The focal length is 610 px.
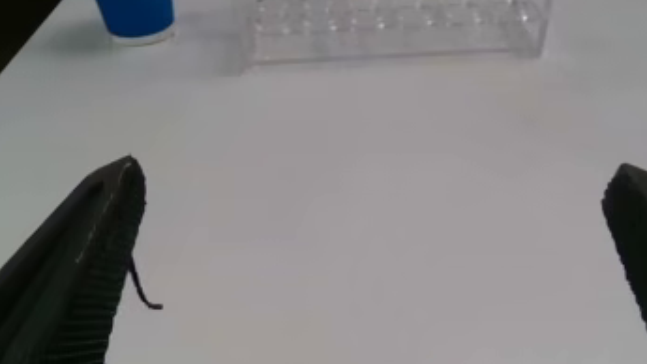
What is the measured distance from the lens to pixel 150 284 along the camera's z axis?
30.4 cm

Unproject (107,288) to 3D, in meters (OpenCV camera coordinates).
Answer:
(-0.035, 0.017, 0.098)

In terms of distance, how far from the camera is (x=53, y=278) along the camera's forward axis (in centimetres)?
8.5

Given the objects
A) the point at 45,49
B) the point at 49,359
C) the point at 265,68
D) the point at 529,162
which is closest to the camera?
the point at 49,359

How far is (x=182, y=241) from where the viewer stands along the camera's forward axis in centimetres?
32.7

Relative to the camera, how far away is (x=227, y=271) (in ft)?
1.013

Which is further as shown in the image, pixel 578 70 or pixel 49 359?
pixel 578 70

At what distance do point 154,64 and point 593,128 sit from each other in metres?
0.332

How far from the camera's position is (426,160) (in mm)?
376

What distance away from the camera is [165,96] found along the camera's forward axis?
0.452 meters

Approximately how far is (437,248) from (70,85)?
0.321m

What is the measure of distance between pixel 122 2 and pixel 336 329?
0.348 m

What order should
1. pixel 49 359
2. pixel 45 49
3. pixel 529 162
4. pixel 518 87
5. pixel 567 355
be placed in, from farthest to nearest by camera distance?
pixel 45 49 → pixel 518 87 → pixel 529 162 → pixel 567 355 → pixel 49 359

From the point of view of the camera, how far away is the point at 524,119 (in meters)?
0.408

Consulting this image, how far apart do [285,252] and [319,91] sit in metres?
0.167

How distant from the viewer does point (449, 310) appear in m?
0.282

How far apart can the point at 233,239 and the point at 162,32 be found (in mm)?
269

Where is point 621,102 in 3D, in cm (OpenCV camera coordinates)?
(20.4, -5.4, 41.8)

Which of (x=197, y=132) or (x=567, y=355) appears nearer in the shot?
(x=567, y=355)

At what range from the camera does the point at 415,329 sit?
0.900ft

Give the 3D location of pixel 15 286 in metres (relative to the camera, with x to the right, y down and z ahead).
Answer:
(-0.043, 0.014, 0.083)

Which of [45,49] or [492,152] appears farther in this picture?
[45,49]

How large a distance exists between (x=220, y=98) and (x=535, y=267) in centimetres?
25.4
